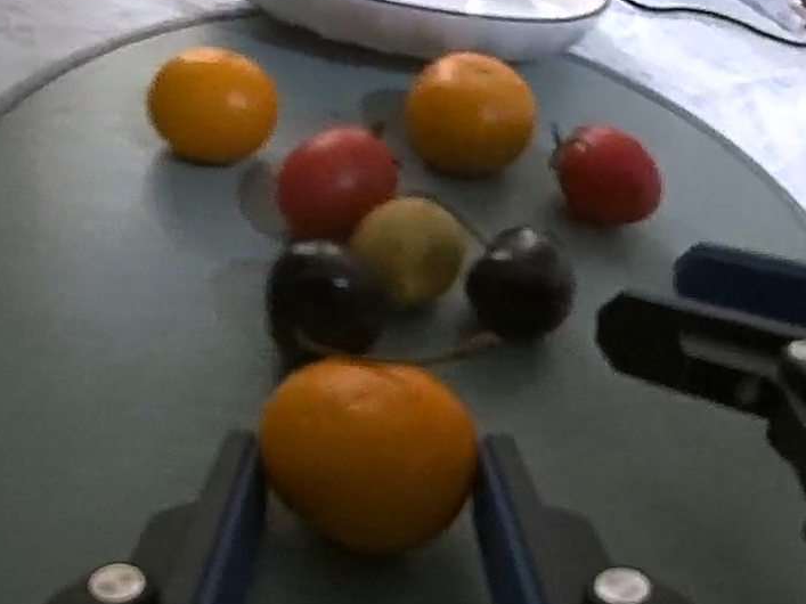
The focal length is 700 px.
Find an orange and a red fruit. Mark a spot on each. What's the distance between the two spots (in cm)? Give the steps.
Orange: pixel (365, 448), depth ≈ 10.5 cm
Red fruit: pixel (605, 170), depth ≈ 19.2 cm
Gap across the image ≈ 9.0 cm
Depth gap = 19.2 - 10.5 = 8.7 cm
Distance = sqrt(gap across the image^2 + depth gap^2) = sqrt(9.0^2 + 8.7^2) = 12.5 cm
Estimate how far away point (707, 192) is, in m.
0.234
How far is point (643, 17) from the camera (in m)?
0.350
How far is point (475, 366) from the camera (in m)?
0.161
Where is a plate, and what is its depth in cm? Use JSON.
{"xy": [523, 0], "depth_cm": 31.0}
